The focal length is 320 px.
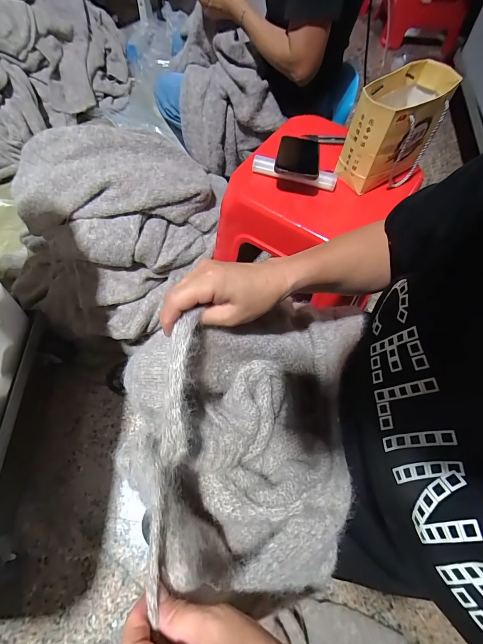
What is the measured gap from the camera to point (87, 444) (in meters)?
0.840

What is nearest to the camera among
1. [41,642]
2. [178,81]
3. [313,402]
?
[313,402]

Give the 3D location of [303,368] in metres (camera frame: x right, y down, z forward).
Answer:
(0.075, 0.056, 0.388)

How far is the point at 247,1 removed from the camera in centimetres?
78.3

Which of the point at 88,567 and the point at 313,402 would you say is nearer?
the point at 313,402

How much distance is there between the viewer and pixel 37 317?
80.0cm

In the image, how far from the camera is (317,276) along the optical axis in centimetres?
32.3

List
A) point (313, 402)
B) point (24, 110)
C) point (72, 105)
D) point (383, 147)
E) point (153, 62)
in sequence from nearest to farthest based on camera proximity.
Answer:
point (313, 402) → point (383, 147) → point (24, 110) → point (72, 105) → point (153, 62)

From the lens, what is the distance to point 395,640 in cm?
68.8

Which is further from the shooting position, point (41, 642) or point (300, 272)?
point (41, 642)

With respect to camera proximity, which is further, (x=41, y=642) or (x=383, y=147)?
(x=41, y=642)

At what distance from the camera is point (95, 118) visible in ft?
4.604

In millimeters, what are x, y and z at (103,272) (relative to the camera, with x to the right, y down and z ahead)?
(-339, -122, 778)

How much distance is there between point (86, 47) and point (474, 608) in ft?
6.348

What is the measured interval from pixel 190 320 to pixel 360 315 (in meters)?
0.288

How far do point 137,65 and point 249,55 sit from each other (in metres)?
1.088

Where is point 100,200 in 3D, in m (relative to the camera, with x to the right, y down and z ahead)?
(-0.302, -0.261, 0.677)

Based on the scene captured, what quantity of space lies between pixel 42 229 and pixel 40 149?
17.3cm

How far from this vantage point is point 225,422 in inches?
12.74

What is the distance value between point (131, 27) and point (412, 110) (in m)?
1.865

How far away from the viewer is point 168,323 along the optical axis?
0.919 feet

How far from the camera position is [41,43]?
4.025 feet

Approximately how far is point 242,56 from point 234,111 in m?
0.117
